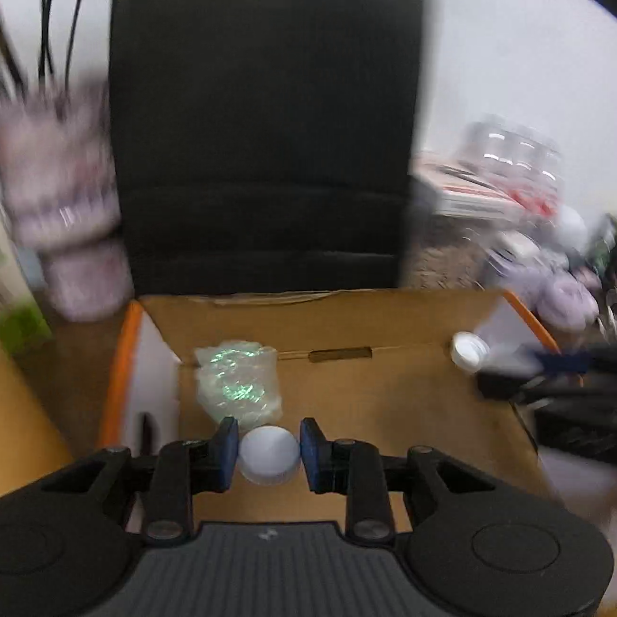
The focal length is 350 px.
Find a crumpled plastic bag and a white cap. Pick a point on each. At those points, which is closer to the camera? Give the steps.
Crumpled plastic bag: pixel (238, 385), depth ≈ 22.9 cm
White cap: pixel (268, 454), depth ≈ 12.9 cm
Comparison: 12.9 < 22.9
Answer: white cap
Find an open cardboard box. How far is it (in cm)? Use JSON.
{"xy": [387, 404], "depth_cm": 27.3}
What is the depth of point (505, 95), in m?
0.290
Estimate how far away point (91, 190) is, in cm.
24.7
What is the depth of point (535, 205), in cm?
35.9
